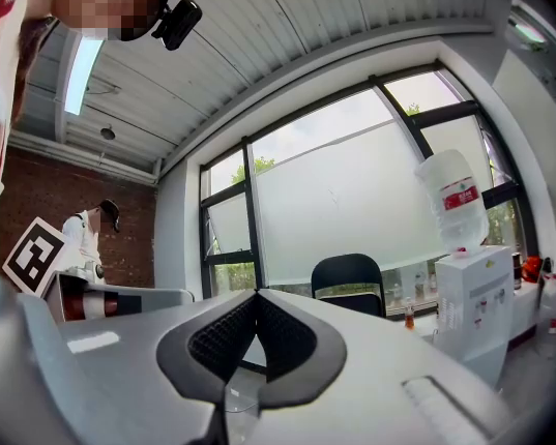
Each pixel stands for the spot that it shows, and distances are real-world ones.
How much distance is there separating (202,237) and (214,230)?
19.4cm

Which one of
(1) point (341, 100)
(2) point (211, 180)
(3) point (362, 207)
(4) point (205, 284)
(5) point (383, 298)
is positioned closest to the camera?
(5) point (383, 298)

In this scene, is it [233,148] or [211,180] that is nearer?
[233,148]

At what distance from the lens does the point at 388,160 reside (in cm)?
111.0

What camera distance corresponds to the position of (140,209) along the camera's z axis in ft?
6.741

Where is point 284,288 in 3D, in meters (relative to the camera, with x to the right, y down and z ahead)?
(0.065, 0.619, 1.429)

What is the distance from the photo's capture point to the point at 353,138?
1258 millimetres

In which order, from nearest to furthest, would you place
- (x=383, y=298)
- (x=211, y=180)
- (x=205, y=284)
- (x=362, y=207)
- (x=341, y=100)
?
(x=383, y=298) → (x=362, y=207) → (x=341, y=100) → (x=205, y=284) → (x=211, y=180)

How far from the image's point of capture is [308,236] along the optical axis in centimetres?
137.4

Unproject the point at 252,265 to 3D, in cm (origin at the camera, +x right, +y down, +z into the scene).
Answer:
(-27.7, 47.1, 166.7)

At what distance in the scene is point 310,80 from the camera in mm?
1148

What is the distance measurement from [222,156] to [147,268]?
7.074 feet

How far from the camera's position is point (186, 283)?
1.601 metres

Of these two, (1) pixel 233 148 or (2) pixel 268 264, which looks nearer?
(2) pixel 268 264

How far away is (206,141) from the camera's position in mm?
1758

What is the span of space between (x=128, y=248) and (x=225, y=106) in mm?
2493

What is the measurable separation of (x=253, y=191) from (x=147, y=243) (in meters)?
2.067

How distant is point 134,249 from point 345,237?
2862 mm

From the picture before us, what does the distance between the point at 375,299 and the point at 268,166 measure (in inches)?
59.74

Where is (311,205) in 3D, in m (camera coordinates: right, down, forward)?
(0.297, -0.151, 1.391)

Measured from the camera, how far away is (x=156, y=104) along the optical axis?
1.208 m

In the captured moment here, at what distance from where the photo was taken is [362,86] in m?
1.190
